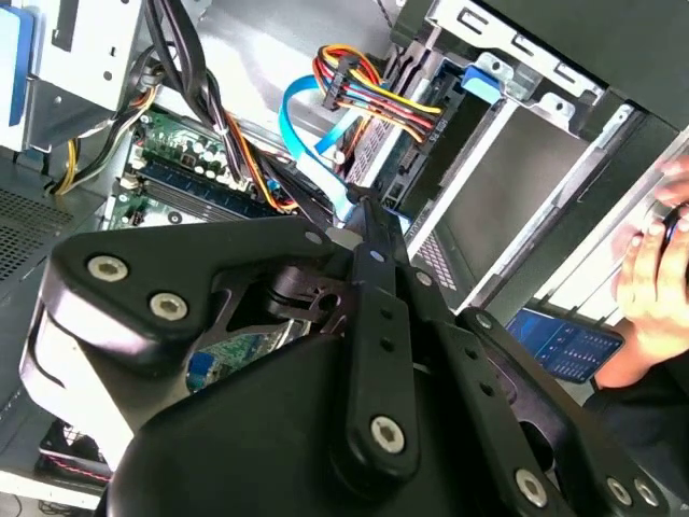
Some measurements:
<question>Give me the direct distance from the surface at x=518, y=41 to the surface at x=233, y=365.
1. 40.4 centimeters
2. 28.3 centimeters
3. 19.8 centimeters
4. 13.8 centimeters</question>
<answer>1</answer>
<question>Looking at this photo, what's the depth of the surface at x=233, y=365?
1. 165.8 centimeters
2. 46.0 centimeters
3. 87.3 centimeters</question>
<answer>2</answer>
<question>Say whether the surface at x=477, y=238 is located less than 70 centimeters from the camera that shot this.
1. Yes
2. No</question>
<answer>1</answer>
